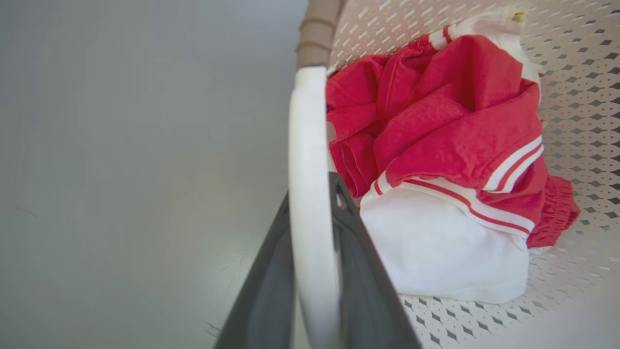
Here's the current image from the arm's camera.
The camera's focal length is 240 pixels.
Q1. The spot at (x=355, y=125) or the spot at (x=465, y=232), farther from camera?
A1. spot at (x=355, y=125)

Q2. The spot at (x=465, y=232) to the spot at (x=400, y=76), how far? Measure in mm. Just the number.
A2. 106

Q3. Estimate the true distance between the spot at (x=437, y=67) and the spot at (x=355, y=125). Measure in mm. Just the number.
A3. 63

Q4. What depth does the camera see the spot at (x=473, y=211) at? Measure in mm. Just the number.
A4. 136

